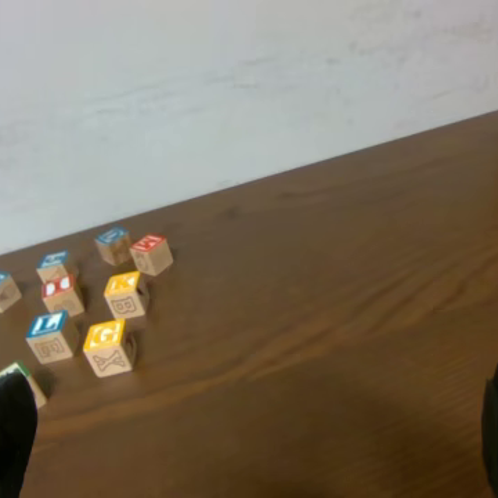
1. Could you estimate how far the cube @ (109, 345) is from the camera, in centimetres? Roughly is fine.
It's roughly 34 centimetres from the lens.
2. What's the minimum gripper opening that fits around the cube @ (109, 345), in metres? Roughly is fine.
About 0.04 metres across.
